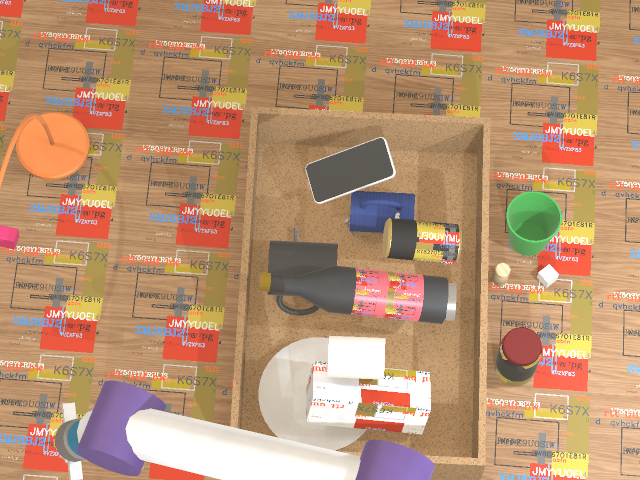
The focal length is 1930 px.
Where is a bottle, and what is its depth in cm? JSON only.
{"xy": [366, 292], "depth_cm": 306.9}
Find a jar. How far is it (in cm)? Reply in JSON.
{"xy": [518, 356], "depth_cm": 307.3}
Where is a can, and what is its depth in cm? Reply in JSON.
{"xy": [422, 241], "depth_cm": 313.6}
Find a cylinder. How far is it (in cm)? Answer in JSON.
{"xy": [501, 274], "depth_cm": 319.6}
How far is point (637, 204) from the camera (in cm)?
329.7
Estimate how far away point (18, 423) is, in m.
3.137
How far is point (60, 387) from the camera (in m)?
3.161
